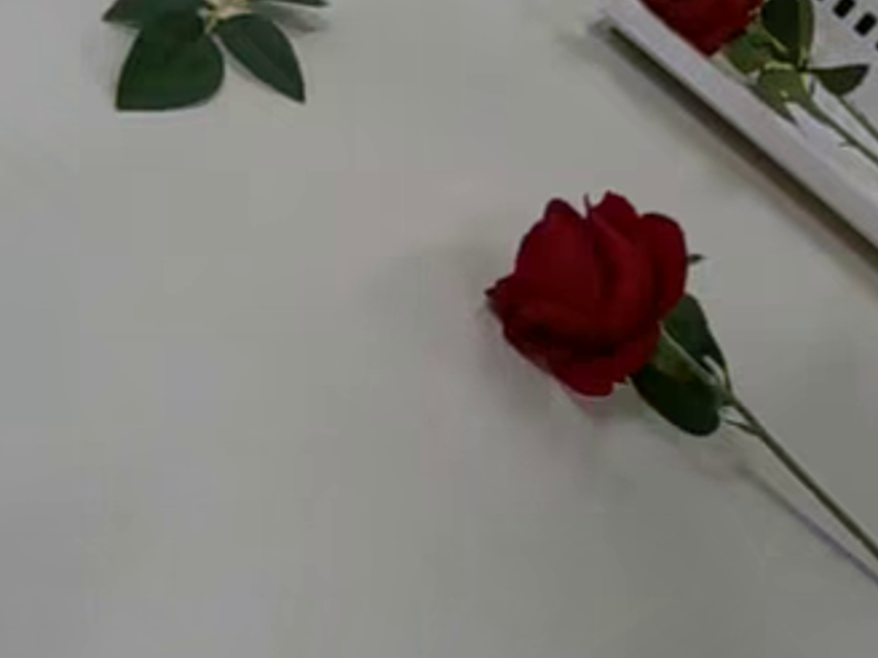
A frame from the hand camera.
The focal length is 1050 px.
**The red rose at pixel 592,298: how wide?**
69 millimeters

